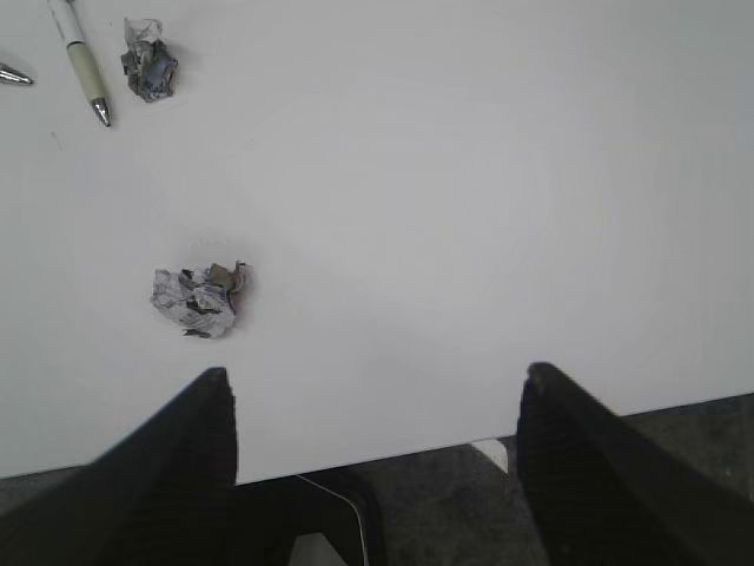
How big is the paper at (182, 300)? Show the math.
Real size ~ 4.5 cm
Edges: (151, 300), (236, 300)
Apparent size = 236 - 151 = 85 px
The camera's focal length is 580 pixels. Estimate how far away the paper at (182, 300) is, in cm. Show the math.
Depth = focal length * real size / apparent size = 580 * 4.5 / 85 = 30.7 cm
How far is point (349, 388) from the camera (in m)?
0.326
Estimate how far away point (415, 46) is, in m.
0.358
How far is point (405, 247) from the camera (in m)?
0.338
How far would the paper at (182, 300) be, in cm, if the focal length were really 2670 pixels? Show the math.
Depth = focal length * real size / apparent size = 2670 * 4.5 / 85 = 141.4 cm
